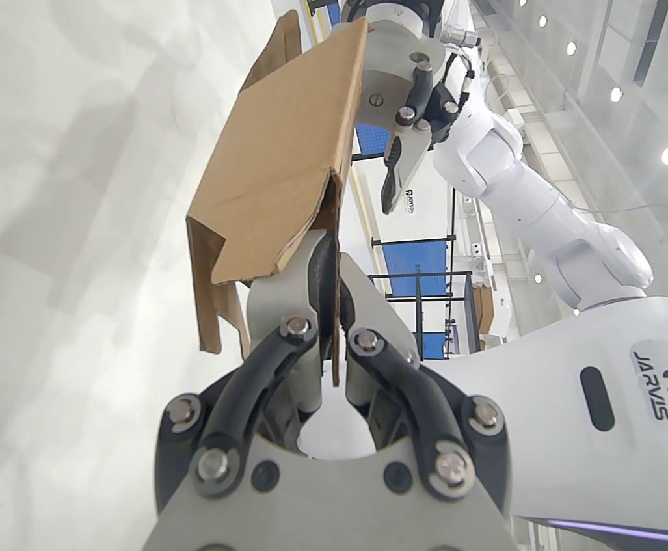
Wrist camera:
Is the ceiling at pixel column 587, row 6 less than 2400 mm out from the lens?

no

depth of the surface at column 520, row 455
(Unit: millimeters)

roughly 368 mm

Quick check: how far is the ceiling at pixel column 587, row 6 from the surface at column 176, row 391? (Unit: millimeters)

roughly 6387 mm

